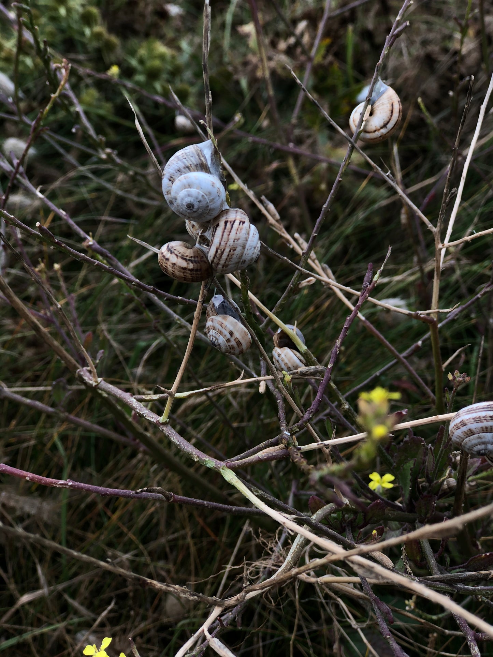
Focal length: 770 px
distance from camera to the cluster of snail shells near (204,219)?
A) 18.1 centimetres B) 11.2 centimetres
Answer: A
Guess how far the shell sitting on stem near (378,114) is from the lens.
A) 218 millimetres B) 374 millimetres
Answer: A
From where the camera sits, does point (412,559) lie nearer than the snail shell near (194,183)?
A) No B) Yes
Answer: A
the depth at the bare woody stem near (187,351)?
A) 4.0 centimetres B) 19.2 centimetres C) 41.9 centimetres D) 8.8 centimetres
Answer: B
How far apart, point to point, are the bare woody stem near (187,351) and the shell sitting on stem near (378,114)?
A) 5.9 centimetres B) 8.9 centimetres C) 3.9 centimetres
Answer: B
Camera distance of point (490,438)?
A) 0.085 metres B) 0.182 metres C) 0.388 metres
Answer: B
